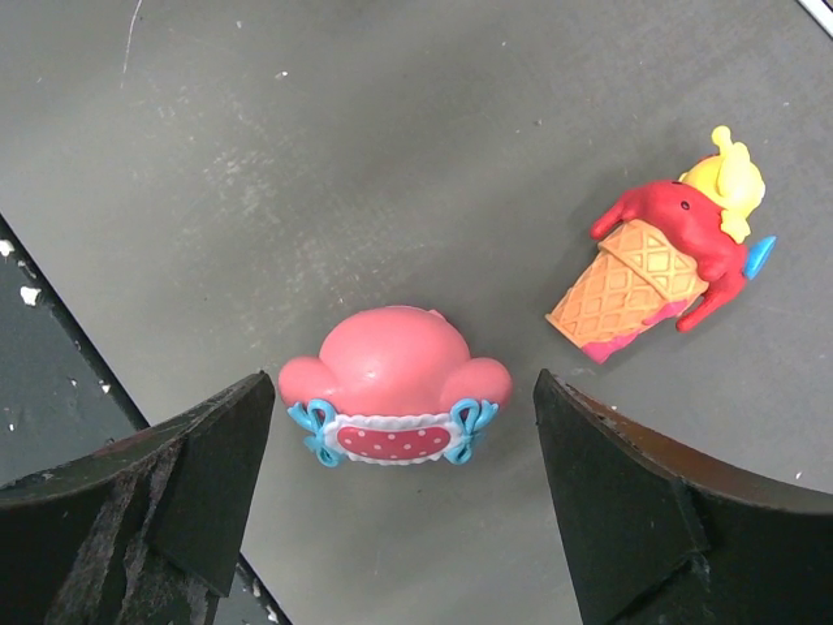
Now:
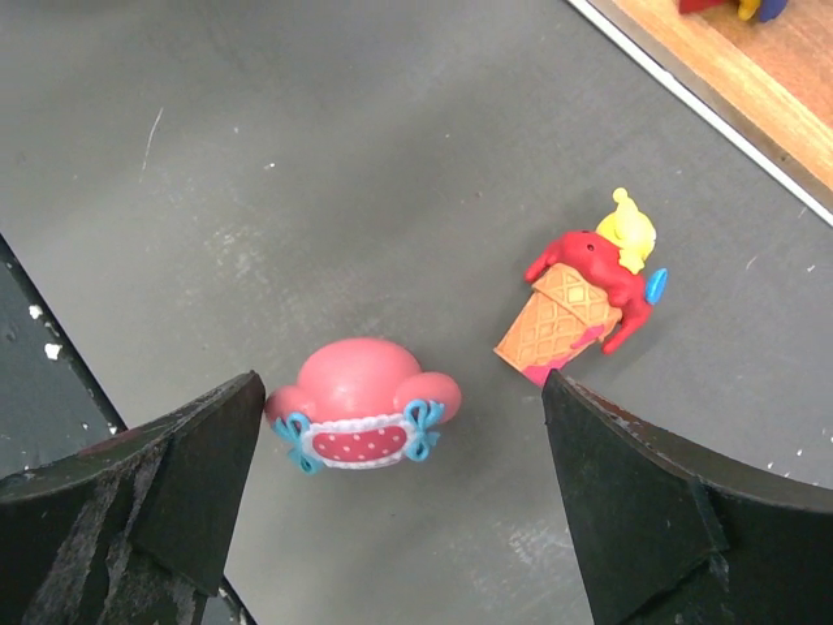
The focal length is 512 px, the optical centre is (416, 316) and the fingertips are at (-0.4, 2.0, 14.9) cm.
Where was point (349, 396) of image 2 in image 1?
[384, 386]
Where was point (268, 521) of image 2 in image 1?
[282, 496]
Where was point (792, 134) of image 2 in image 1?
out of view
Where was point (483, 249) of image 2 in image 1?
[539, 191]
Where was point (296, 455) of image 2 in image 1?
[315, 442]
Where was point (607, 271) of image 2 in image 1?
[703, 237]
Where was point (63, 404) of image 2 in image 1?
[46, 357]
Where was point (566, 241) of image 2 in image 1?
[652, 194]
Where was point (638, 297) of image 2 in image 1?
[735, 270]
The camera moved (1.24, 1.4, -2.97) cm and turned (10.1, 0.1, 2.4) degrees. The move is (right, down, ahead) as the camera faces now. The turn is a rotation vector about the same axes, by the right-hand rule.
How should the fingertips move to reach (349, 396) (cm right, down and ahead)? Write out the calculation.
Match in image 1: (384, 386)
Lens distortion: small
Corrected for the turn = (384, 386) rotated by (-10.1, -0.1, -2.4) degrees = (387, 483)
Parallax in y = 483 - 396 = 87 px
Pixels from centre = 483 - 316 = 167 px
Depth = (focal length * move down - pixels from centre * move ahead) / parallax = (512 * 1.4 - 167 * (-2.97)) / 87 = (716.8 - (-495.99)) / 87 = 1212.79 / 87 = 13.9 cm
Right of the camera = (x - centre x) * depth / focal length = (349 - 416) * 13.9 / 512 = -1.8 cm
Down from the camera = (y - centre y) * depth / focal length = (396 - 316) * 13.9 / 512 = 2.2 cm
From the fingertips = (right, down, depth) - fingertips = (-1.8, 2.2, 13.9) - (-0.4, 2.0, 14.9) = (-1.4, 0.2, -1.0) cm
Between the fingers? yes
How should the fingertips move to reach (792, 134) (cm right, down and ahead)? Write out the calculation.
Match in image 1: out of view, so can't triangulate
Estimated depth: about 19.6 cm
Right of the camera: about 14.6 cm
Down from the camera: about -7.1 cm
From the fingertips = (right, down, depth) - fingertips = (14.6, -7.1, 19.6) - (-0.4, 2.0, 14.9) = (15.0, -9.1, 4.7) cm
Between the fingers? no
